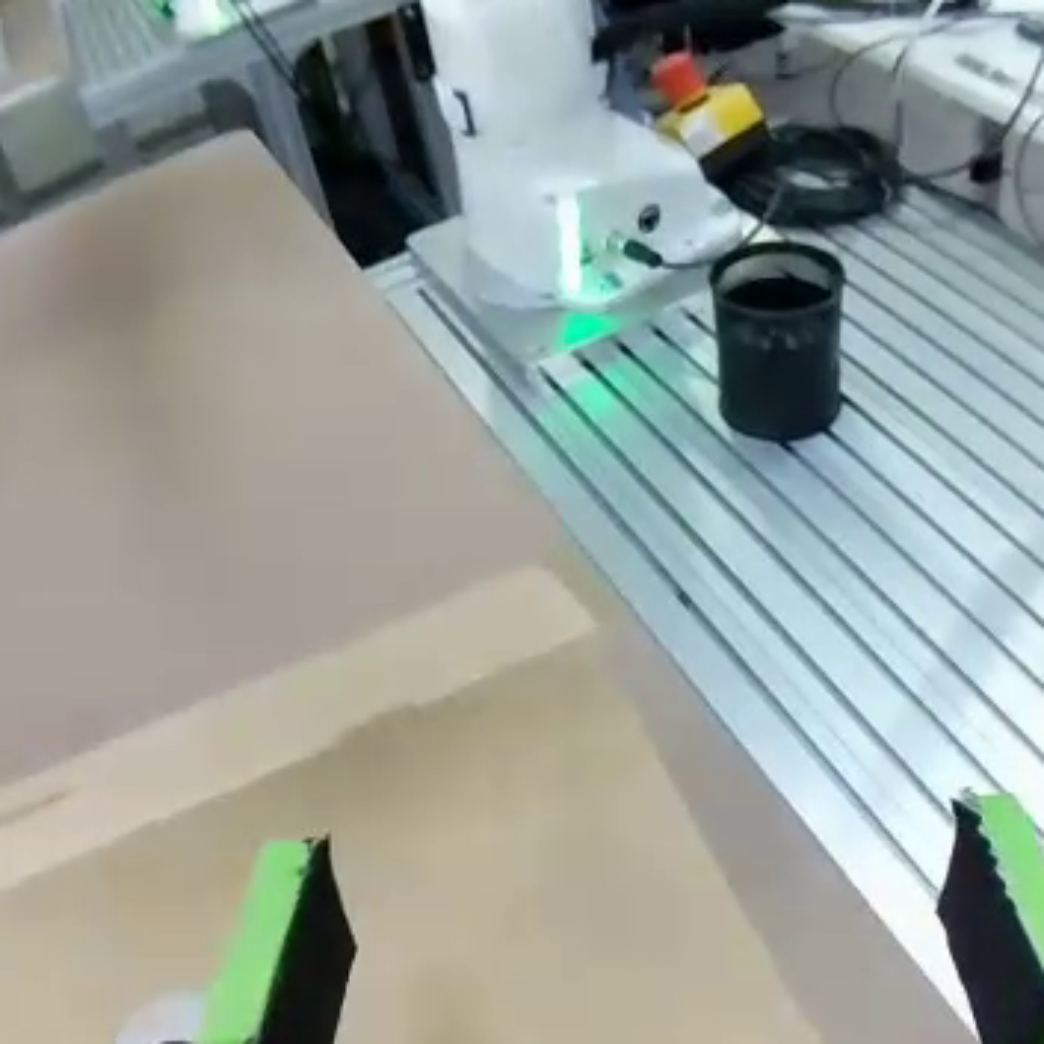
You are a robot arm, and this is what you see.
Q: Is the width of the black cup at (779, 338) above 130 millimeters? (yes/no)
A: No.
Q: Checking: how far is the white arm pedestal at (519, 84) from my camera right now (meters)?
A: About 0.662 meters.
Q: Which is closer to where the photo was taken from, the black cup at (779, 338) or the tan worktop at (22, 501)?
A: the tan worktop
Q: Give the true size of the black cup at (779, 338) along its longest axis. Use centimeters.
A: 12.6 centimeters or so.
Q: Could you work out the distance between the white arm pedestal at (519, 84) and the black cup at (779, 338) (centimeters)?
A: Approximately 24.9 centimeters.
